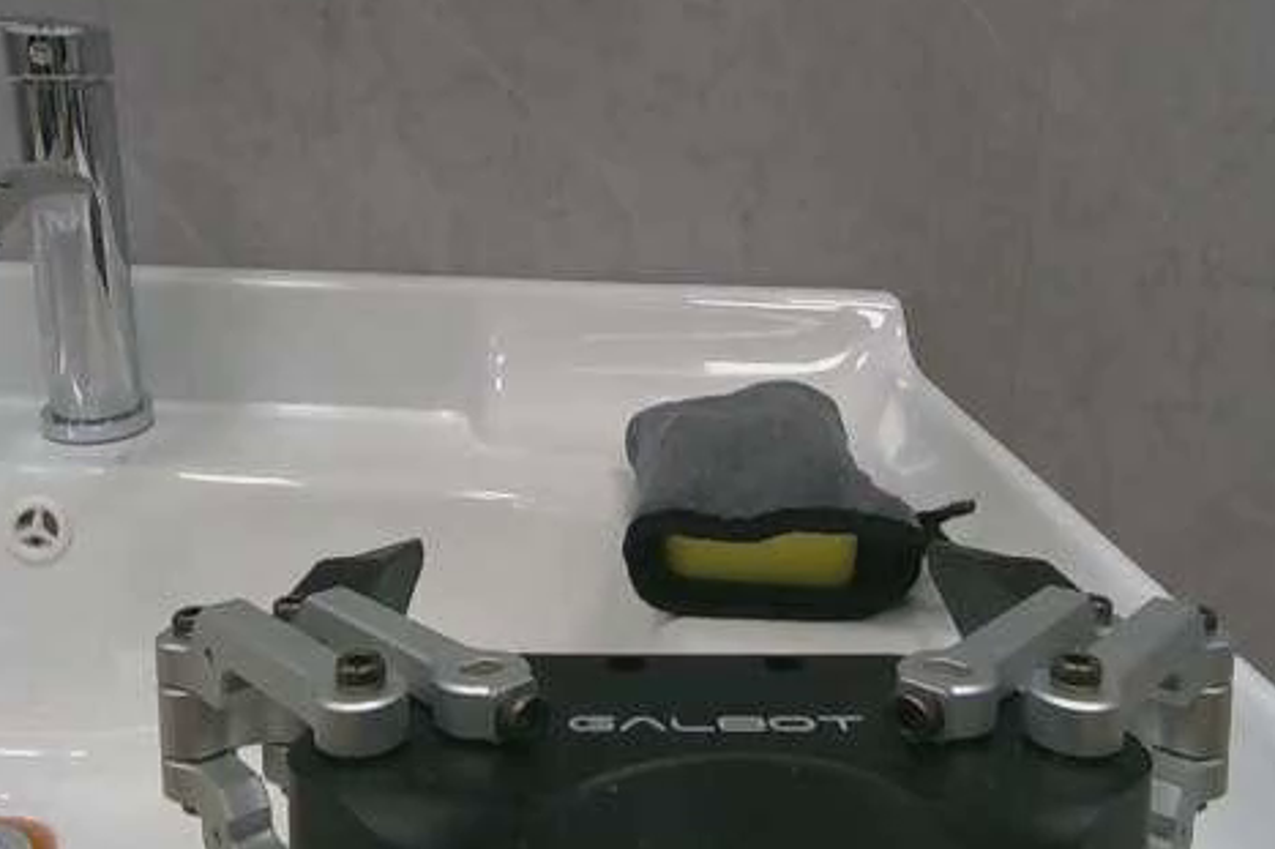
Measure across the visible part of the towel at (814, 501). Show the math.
Physical size ~ 11.4 cm
Opposite edges: (635, 497), (974, 506)
Apparent size = sqrt((974 - 635)**2 + (506 - 497)**2) = 339 px
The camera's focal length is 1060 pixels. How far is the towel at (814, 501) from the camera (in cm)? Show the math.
Distance = focal length * physical size / apparent size = 1060 * 11.4 / 339 = 35.6 cm
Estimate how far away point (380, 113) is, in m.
0.553
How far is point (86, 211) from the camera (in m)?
0.473
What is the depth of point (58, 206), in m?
0.458
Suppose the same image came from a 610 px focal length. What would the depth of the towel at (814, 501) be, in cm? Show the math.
Distance = focal length * physical size / apparent size = 610 * 11.4 / 339 = 20.5 cm
